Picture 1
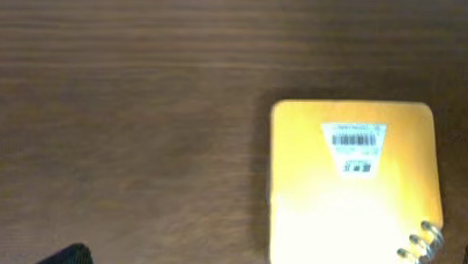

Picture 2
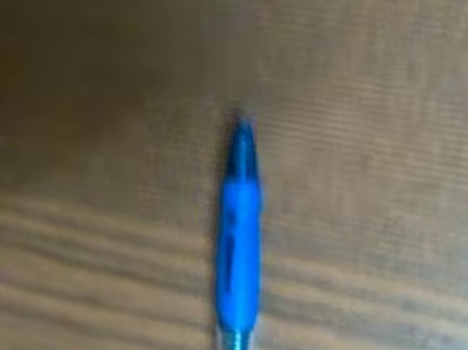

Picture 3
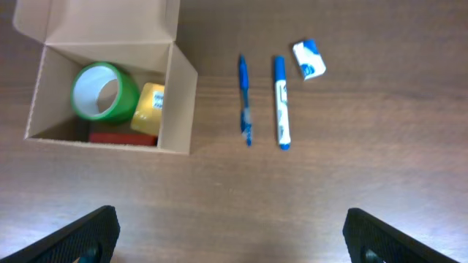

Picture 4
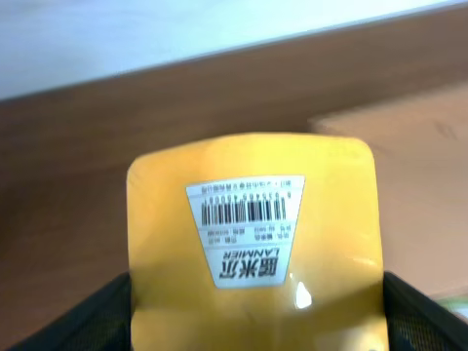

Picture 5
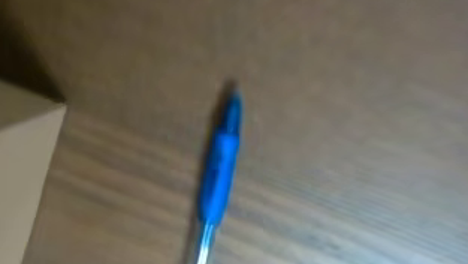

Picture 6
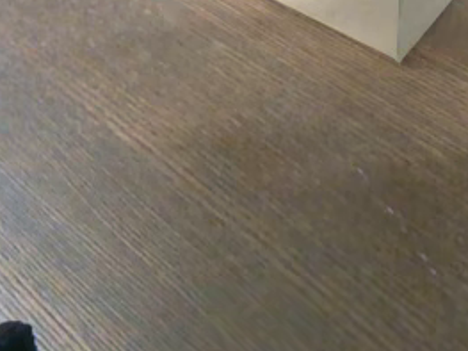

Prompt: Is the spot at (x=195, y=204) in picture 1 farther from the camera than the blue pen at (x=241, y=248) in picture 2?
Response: Yep

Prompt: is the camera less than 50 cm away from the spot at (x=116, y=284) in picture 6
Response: Yep

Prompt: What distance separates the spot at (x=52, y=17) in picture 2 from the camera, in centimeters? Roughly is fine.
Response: 18 cm

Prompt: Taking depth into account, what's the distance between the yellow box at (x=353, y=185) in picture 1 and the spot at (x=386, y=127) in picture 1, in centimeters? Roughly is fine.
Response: 3 cm

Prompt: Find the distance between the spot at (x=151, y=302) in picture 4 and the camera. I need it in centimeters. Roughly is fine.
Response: 8 cm

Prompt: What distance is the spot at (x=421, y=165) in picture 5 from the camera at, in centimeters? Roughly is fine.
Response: 22 cm

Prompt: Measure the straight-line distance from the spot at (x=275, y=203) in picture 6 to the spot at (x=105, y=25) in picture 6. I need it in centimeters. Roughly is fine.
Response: 13 cm

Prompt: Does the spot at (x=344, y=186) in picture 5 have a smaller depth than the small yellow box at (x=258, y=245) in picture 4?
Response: Nope

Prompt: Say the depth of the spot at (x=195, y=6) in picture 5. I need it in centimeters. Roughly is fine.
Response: 21 cm

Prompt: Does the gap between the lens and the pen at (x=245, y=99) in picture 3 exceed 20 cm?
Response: Yep

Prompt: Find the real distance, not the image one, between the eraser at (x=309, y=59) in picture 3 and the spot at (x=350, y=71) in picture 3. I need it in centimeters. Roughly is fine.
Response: 6 cm

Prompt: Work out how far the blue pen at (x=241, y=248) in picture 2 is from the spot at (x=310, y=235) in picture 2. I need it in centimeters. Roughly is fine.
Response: 2 cm

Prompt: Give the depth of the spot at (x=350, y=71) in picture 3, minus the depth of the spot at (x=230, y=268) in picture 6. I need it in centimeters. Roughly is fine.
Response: 15 cm

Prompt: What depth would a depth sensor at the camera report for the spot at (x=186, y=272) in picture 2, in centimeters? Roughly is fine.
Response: 17 cm

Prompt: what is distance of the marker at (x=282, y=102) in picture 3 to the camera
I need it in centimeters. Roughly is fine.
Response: 35 cm

